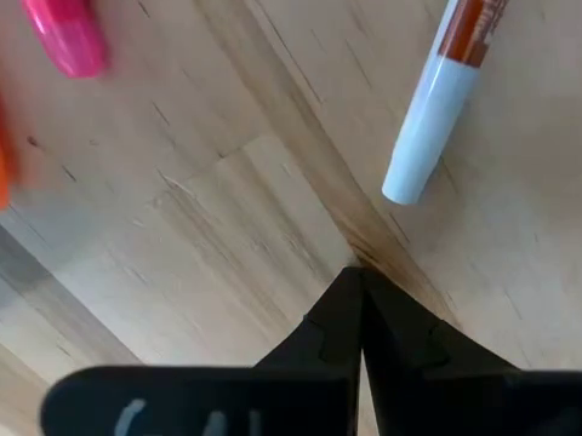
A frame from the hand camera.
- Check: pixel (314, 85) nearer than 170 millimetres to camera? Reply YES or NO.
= YES
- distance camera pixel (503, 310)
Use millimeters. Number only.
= 100
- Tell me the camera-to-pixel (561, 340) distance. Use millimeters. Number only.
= 101
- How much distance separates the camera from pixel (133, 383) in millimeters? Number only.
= 36
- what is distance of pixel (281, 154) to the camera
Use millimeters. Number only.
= 93
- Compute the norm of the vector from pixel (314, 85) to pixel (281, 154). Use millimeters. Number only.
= 18
